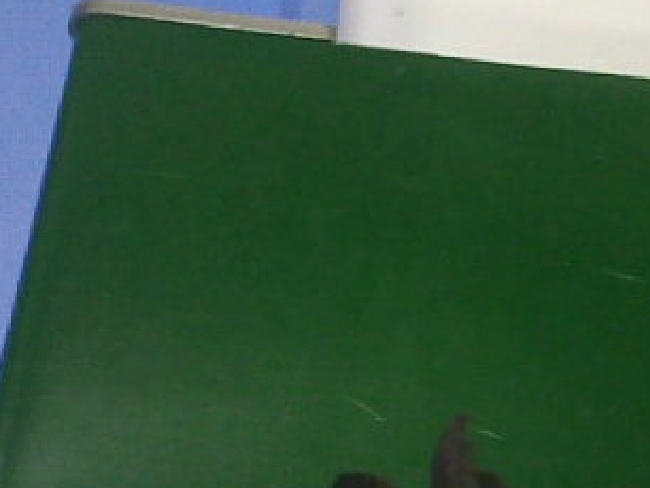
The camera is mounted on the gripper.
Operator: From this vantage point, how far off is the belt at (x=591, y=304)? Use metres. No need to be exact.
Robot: 0.29 metres
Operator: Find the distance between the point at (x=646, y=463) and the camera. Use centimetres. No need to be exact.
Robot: 27 centimetres
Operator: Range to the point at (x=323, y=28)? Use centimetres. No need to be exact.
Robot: 33 centimetres
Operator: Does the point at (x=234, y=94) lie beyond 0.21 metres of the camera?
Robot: yes
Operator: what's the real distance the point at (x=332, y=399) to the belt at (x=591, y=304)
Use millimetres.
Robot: 80 millimetres
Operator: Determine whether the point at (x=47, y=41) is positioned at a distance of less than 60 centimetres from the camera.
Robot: yes
